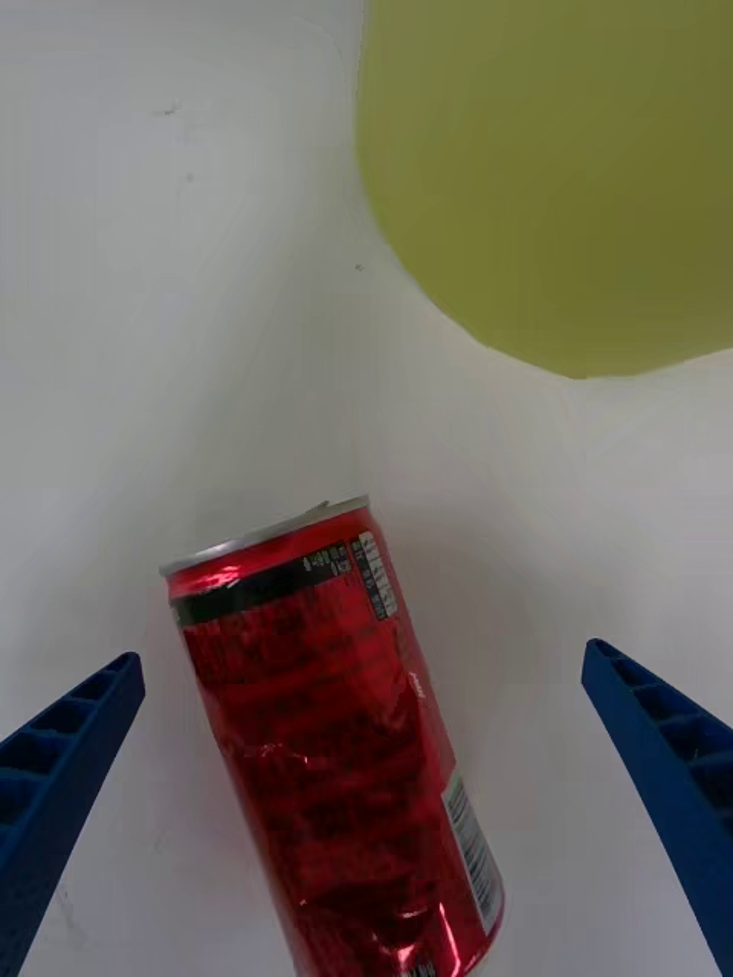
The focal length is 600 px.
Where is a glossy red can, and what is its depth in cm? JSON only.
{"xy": [329, 733], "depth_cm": 12.0}
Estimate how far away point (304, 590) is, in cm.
12.0
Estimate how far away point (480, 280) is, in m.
0.16
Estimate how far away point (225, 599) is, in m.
0.12
